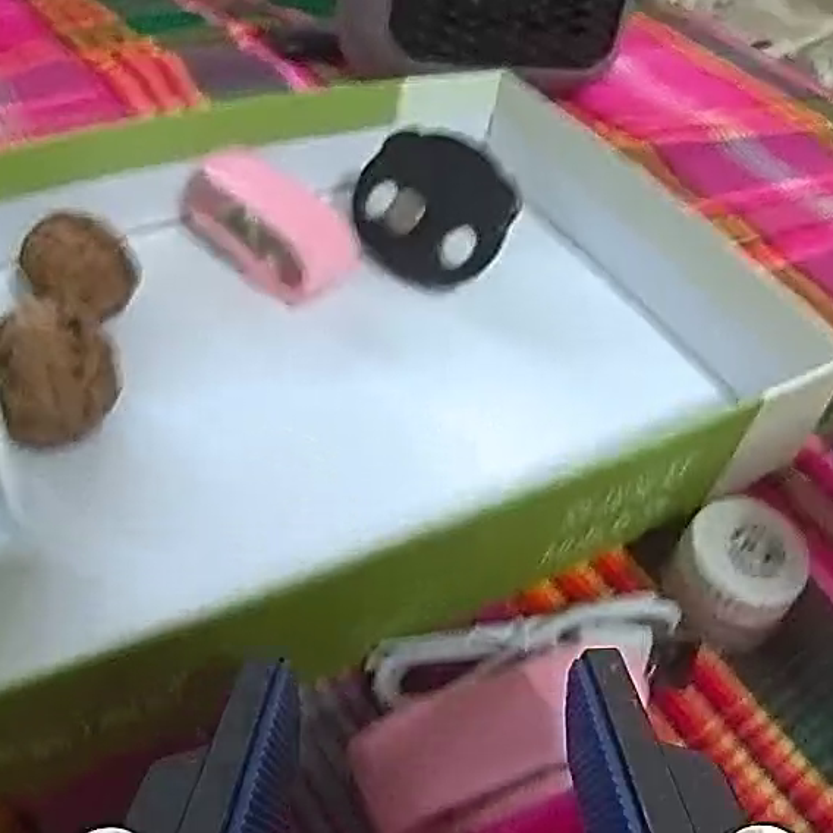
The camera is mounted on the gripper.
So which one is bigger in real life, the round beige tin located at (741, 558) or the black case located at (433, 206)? The black case
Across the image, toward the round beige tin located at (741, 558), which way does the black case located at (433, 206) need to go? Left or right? Right
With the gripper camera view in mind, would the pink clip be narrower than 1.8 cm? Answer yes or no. No
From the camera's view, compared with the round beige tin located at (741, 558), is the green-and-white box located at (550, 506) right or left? Left
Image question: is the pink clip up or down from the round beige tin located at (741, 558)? Up
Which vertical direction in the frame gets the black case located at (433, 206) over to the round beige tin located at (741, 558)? Down
